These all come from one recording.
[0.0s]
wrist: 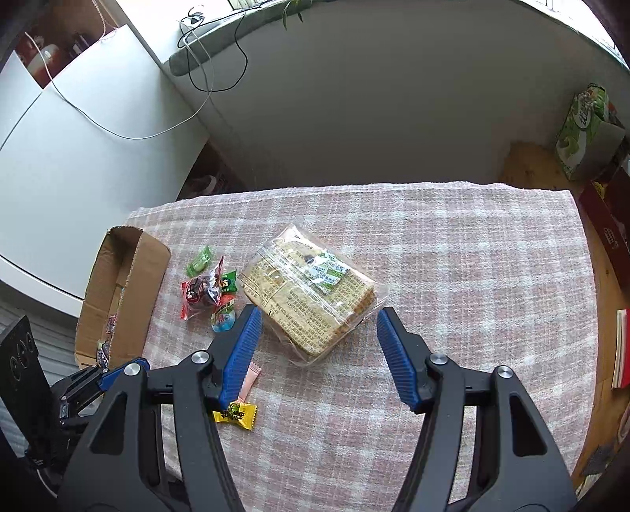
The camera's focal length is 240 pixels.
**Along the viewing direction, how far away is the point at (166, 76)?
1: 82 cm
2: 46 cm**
2: 46 cm

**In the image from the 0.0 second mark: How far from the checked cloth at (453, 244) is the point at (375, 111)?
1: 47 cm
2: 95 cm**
1: 47 cm

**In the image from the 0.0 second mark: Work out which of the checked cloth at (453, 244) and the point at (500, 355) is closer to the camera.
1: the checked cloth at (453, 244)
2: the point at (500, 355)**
2: the point at (500, 355)

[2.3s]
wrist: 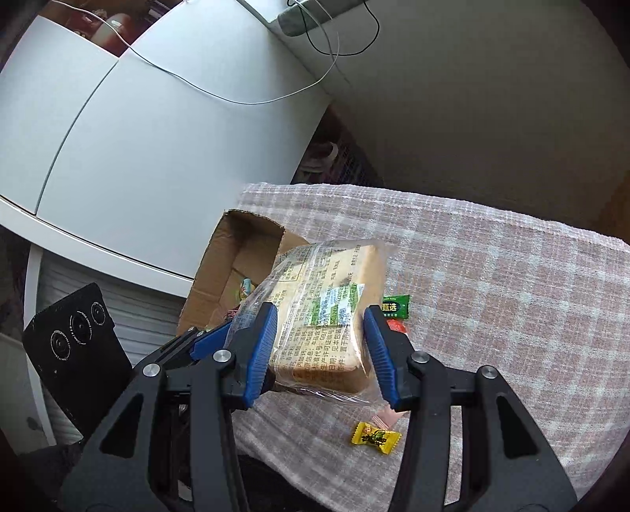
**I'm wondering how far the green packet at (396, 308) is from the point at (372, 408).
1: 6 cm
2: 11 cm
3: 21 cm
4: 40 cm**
2: 11 cm

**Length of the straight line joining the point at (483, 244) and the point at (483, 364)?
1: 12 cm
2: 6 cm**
1: 12 cm

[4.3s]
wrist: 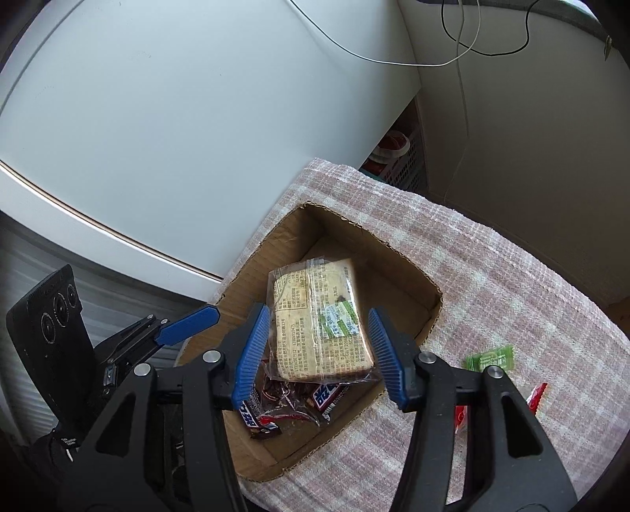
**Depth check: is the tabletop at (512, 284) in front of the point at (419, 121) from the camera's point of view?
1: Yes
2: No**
1: Yes

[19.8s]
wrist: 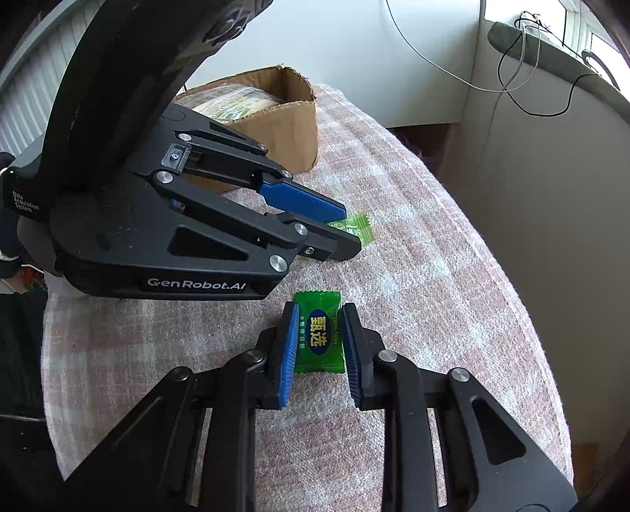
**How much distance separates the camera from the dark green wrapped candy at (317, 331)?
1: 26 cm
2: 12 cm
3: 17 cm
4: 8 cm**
2: 12 cm

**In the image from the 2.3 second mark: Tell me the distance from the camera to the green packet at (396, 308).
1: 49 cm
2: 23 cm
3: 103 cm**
2: 23 cm

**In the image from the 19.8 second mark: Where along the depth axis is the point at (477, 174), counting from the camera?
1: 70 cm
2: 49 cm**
2: 49 cm

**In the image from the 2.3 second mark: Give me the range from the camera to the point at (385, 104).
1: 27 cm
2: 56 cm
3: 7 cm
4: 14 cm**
2: 56 cm

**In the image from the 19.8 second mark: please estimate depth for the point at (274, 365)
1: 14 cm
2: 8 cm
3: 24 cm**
2: 8 cm

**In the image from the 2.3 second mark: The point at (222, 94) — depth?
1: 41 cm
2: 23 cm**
1: 41 cm

